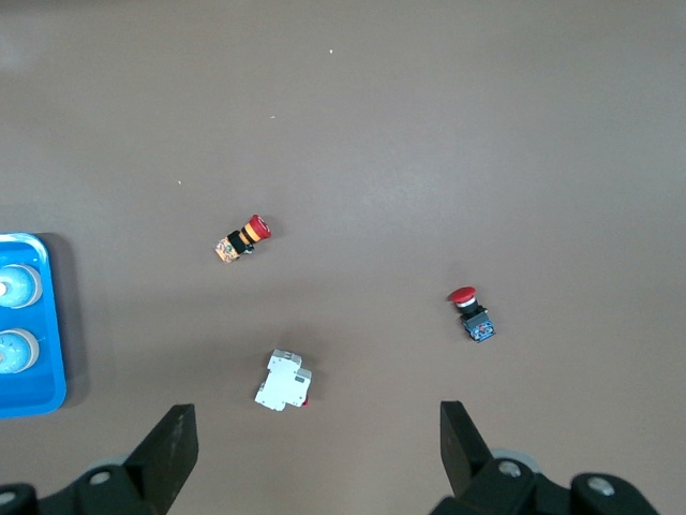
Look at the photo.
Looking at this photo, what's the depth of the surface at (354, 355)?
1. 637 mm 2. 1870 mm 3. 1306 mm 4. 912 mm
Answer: 1.
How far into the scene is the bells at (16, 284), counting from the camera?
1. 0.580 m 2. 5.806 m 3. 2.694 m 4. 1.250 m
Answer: 1.
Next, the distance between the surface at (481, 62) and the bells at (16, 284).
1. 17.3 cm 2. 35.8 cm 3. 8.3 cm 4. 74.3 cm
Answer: 4.
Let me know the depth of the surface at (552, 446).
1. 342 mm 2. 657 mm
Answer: 2.
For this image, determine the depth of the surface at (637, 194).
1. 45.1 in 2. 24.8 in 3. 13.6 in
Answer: 2.
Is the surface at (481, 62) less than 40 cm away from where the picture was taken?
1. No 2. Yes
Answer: 1.
